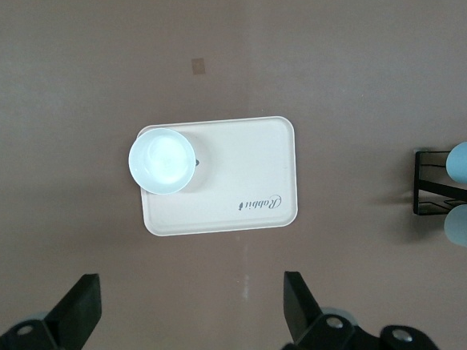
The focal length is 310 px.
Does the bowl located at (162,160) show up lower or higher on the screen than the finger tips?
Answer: Higher.
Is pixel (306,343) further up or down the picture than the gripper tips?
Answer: Down.
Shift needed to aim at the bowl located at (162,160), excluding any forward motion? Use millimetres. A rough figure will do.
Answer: Left by 87mm, up by 26mm.
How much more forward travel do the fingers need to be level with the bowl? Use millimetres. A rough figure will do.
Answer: Roughly 430mm.
